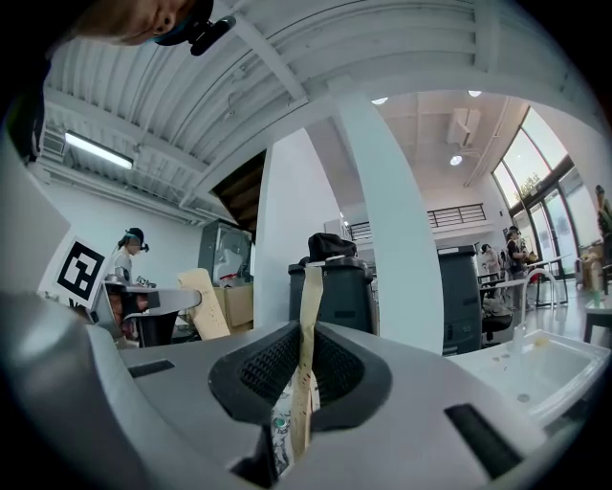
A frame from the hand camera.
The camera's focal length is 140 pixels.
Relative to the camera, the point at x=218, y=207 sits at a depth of two hundred forty-nine centimetres.
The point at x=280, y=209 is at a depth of one hundred thirty centimetres.
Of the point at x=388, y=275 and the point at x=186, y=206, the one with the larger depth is the point at x=186, y=206.
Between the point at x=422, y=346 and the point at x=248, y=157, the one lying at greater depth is the point at x=248, y=157.
